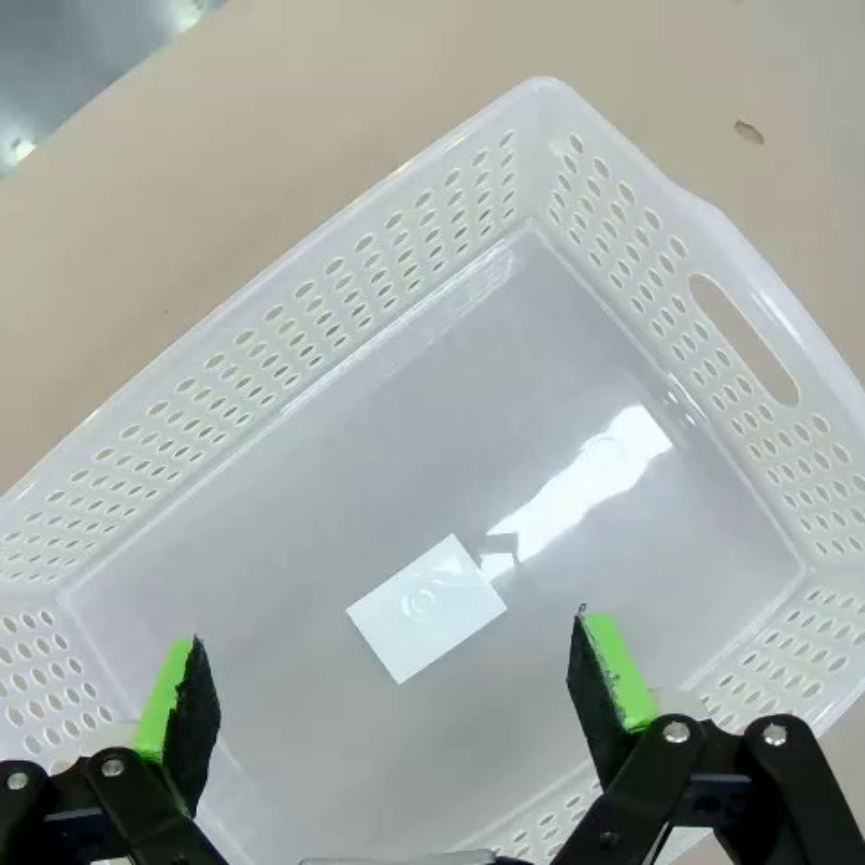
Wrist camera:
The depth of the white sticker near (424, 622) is 9.4in.
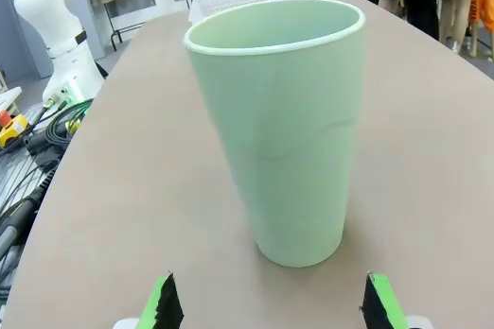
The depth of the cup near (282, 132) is 5.9in.
